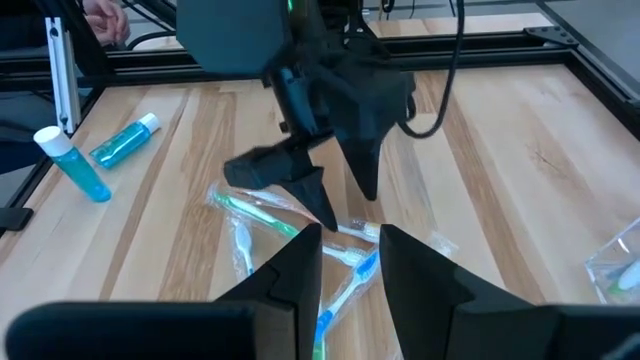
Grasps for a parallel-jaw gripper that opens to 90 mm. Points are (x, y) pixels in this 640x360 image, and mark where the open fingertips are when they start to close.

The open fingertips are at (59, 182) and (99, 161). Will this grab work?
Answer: No

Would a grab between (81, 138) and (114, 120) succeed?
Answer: No

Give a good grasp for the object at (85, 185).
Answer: [[45, 170], [90, 146]]

